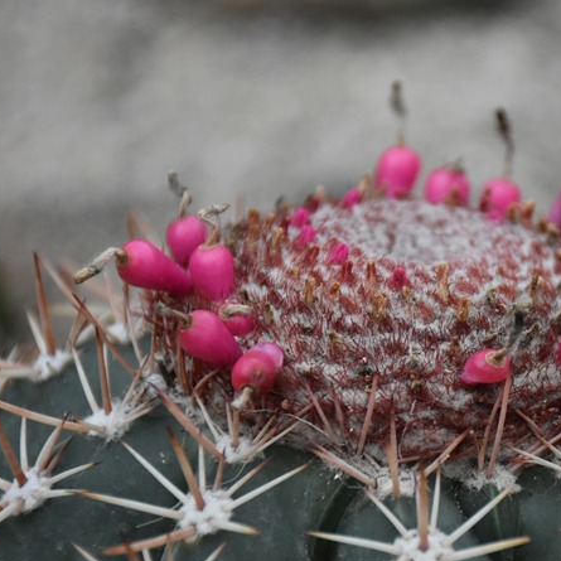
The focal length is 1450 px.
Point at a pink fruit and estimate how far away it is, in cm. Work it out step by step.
Location: (151, 269)
Opposite edges: (116, 254), (190, 288)
Span in pixels = sqrt((190 - 116)**2 + (288 - 254)**2) = 81 px
True span ~ 1.4 cm
Distance from the camera = focal length * true span / span in pixels = 1450 * 1.4 / 81 = 25.1 cm
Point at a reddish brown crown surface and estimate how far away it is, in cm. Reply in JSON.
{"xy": [417, 324], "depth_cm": 23.9}
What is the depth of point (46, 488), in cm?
23.7
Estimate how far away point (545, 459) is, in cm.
24.2
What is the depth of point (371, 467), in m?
0.236
